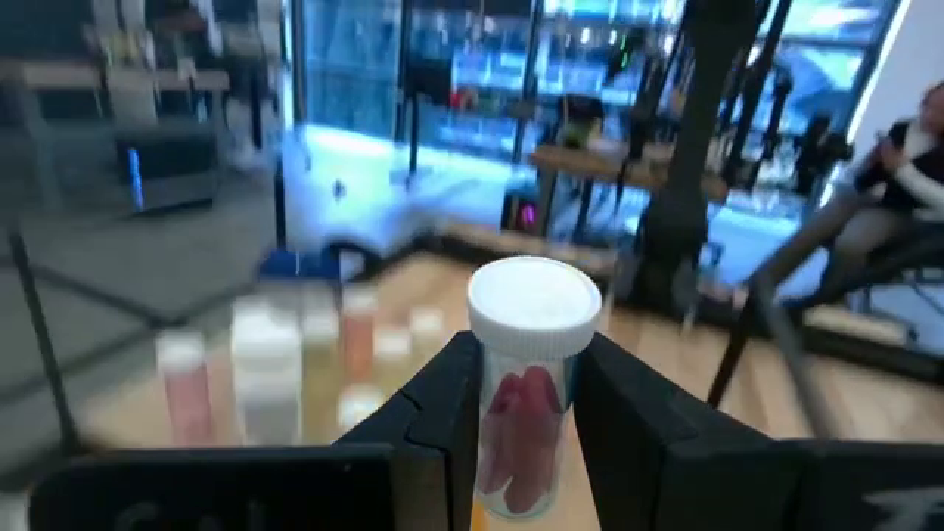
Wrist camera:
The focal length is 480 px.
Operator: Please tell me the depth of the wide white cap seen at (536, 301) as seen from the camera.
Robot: around 0.092 m
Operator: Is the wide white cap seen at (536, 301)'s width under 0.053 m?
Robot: yes
